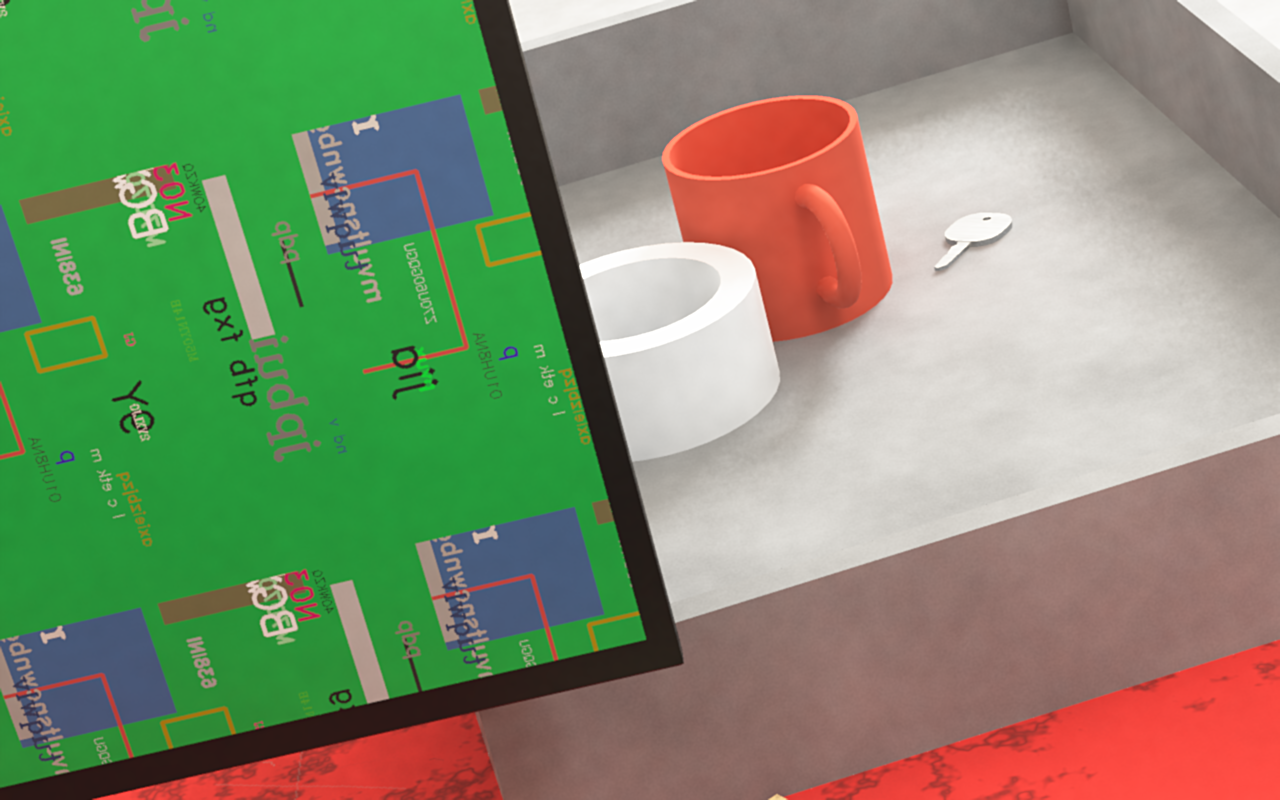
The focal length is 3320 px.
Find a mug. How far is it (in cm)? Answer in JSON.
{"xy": [787, 209], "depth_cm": 138.4}
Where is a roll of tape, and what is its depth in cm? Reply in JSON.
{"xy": [689, 357], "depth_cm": 132.5}
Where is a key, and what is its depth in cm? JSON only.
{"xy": [973, 234], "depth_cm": 145.5}
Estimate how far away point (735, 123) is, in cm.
145.2
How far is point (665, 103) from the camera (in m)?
1.624
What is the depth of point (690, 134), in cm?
144.1
